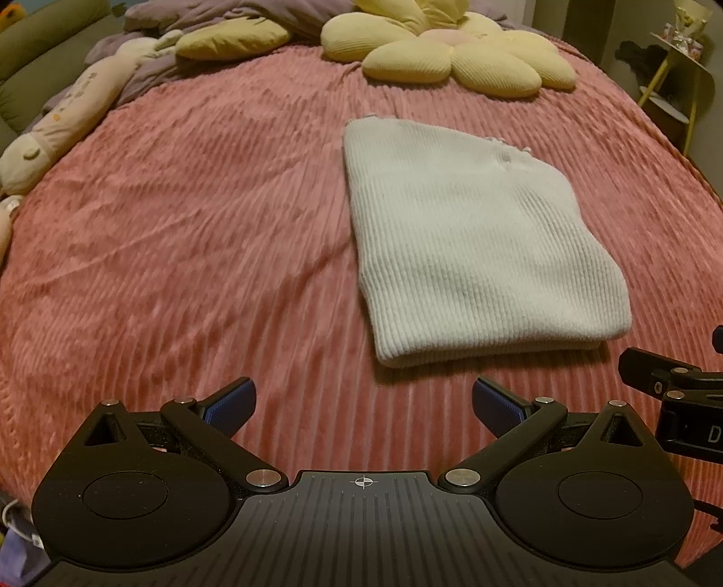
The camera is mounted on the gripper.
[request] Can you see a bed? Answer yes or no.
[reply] Yes
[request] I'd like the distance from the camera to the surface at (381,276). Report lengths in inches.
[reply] Around 9.1 inches
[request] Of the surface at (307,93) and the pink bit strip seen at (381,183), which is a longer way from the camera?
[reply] No pink bit strip in view, so I can't say.
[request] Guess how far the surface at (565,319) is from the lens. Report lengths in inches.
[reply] Around 8.0 inches
